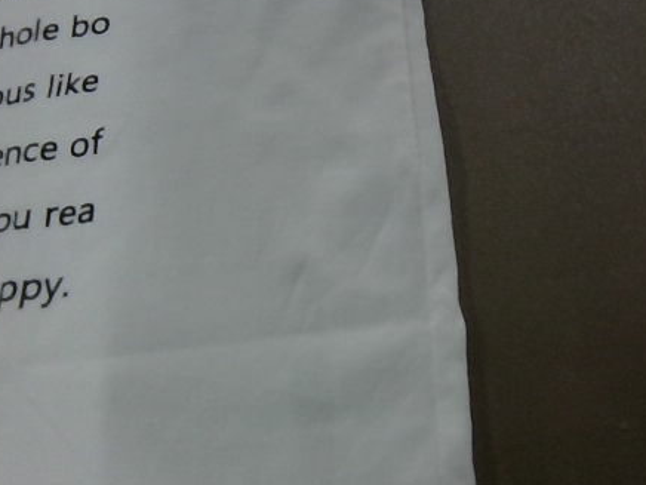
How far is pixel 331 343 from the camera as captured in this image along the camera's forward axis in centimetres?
18.3

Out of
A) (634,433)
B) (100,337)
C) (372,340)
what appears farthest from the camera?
(100,337)

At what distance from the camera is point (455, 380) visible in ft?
0.564

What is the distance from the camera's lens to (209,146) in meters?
0.210

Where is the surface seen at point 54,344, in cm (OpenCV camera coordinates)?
(-7.6, 2.9, 20.5)

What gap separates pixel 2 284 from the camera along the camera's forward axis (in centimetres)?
21.6

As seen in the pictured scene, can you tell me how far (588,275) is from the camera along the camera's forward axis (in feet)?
0.562

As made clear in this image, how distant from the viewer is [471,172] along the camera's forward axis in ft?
0.614

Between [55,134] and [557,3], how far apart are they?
162 millimetres

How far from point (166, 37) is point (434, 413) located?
0.146 m

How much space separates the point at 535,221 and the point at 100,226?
12.8 cm

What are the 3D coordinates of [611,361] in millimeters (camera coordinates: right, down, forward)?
(71, 29, 165)

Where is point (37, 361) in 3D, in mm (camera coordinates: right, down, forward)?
(-81, 33, 205)

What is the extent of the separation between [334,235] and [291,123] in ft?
0.126

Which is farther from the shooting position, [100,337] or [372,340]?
[100,337]

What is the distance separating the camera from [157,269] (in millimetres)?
203

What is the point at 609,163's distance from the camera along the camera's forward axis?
0.177 m

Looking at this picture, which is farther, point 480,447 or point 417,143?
point 417,143

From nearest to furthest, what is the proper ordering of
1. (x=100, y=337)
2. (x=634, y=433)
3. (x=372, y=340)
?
1. (x=634, y=433)
2. (x=372, y=340)
3. (x=100, y=337)

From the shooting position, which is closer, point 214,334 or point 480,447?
point 480,447

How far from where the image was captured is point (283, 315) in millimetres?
189

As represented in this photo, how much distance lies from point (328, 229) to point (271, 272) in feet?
0.064

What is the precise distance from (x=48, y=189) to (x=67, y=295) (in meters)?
0.036
